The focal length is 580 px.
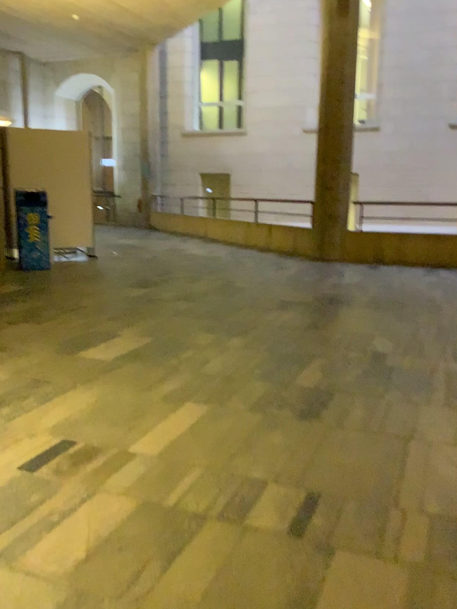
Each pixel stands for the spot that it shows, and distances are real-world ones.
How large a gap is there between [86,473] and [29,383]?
45.4 inches

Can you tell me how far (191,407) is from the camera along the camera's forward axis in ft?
9.27

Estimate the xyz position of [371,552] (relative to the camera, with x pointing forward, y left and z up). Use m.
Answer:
(1.75, -0.43, -0.74)

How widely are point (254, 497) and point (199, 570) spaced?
17.3 inches

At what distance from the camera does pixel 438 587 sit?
160cm

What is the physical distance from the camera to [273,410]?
2817mm

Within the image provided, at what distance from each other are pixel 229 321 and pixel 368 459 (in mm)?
2394

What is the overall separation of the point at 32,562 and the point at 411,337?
3.17 metres

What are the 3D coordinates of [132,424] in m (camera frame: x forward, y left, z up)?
(2.62, 0.44, -0.54)

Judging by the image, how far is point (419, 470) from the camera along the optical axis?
2.25 metres

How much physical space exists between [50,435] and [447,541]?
5.30 feet

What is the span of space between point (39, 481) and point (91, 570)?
58cm

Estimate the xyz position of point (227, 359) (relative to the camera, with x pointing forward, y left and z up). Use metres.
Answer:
(3.63, 0.01, -0.34)

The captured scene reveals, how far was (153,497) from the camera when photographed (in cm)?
202

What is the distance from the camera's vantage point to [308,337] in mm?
4140

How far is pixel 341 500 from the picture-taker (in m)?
2.03

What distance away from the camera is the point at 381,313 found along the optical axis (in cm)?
492

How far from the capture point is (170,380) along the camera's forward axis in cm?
321
